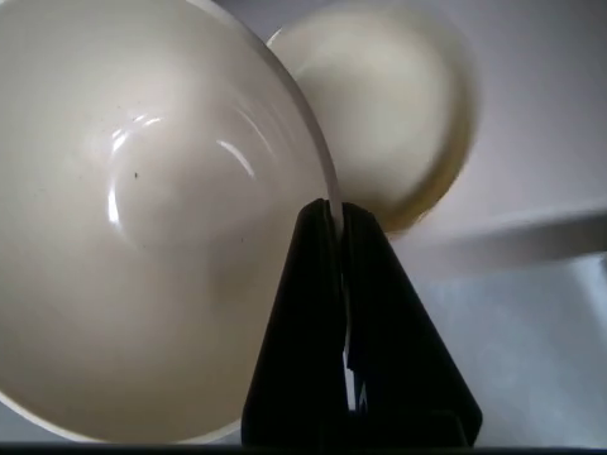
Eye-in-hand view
Give me the range from the camera to pixel (x=122, y=161).
Answer: 17.1cm
What's farther from the viewpoint: pixel (x=602, y=312) or the matching plate near (x=390, y=127)?
Answer: pixel (x=602, y=312)
Tell me the distance between pixel (x=234, y=190) and the matching plate near (x=390, y=127).
Answer: 11.0cm
Which is nearer in depth, pixel (x=52, y=129) or pixel (x=541, y=111)?
Answer: pixel (x=52, y=129)
depth from camera for pixel (x=234, y=190)
Answer: 16.5cm
